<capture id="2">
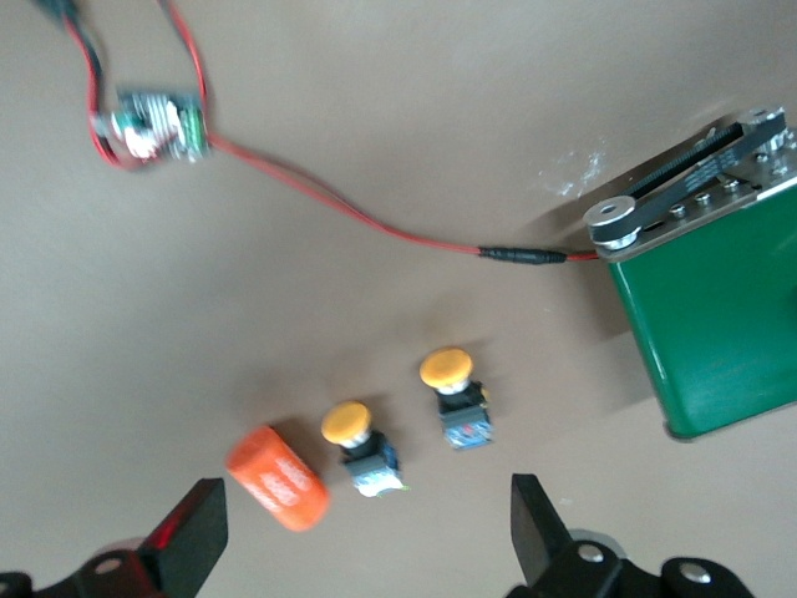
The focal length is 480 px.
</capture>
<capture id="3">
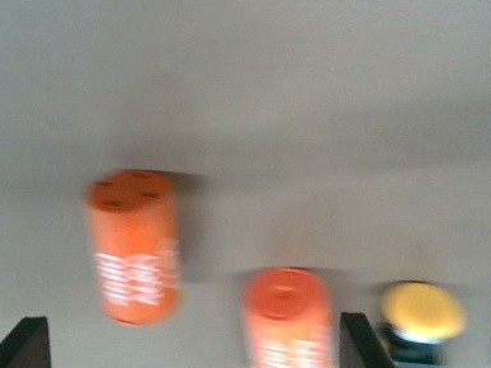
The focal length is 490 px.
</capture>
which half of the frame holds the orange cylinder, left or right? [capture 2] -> left
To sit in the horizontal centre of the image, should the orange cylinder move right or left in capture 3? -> right
